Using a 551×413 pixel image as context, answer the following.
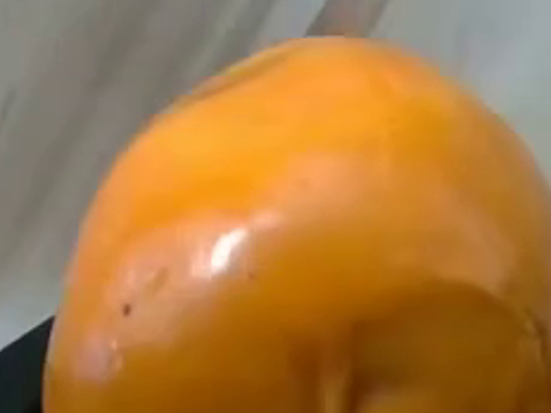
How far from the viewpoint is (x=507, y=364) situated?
64 mm

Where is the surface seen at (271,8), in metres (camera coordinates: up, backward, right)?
(0.041, -0.158, -0.001)

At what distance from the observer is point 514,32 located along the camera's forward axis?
0.166 meters

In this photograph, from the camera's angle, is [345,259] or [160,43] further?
[160,43]

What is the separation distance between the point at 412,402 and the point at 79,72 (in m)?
0.115

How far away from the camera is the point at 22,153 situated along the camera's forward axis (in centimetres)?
15.6

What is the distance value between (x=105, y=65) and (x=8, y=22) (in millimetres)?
21

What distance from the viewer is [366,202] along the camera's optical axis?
6.1 centimetres

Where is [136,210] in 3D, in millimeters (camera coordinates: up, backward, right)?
(0, -65, -12)

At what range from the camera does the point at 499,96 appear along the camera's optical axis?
0.552 feet

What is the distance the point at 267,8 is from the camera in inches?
6.23

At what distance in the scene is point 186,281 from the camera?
2.37 inches

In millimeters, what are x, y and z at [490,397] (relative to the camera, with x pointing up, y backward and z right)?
(-15, -64, 17)

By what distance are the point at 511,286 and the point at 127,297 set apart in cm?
3.1

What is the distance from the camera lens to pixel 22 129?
0.156 metres

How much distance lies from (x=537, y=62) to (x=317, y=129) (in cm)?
11.8

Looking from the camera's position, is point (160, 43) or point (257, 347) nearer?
point (257, 347)

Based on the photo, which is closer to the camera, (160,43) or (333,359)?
(333,359)

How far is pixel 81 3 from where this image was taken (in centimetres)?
15.3
